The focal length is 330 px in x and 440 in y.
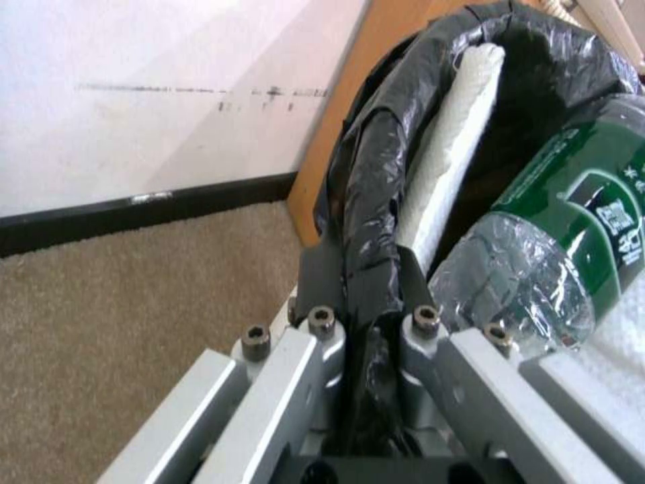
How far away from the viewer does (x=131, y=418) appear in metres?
0.403

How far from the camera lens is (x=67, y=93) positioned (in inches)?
12.93

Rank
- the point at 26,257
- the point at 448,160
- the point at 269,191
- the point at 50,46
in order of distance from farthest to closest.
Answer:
the point at 269,191 → the point at 26,257 → the point at 50,46 → the point at 448,160

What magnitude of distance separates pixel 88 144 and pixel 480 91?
41.6cm

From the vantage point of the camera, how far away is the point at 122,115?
1.231 ft

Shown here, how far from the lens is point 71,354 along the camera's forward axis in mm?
400

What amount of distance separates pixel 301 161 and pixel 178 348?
1.077ft

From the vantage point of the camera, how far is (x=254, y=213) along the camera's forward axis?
0.625 meters

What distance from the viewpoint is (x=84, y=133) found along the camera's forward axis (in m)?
0.366

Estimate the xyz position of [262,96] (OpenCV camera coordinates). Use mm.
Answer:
(-84, -155, 468)

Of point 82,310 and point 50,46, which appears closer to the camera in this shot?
point 50,46

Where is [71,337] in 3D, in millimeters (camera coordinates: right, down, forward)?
(-313, 91, 407)

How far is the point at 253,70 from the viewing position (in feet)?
1.406

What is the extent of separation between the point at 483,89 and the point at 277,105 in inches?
15.69

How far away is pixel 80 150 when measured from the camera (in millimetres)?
378

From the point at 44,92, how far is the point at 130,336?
24.0 cm

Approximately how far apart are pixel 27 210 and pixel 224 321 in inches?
10.50

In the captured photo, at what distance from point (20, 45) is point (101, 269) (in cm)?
23.8

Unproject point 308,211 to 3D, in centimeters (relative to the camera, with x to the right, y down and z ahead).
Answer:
(-2.3, -4.2, 62.2)

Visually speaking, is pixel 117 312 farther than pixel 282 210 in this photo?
No

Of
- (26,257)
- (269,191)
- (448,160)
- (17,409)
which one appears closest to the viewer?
(448,160)

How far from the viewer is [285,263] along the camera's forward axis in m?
0.616

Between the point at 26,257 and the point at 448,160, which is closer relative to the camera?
the point at 448,160
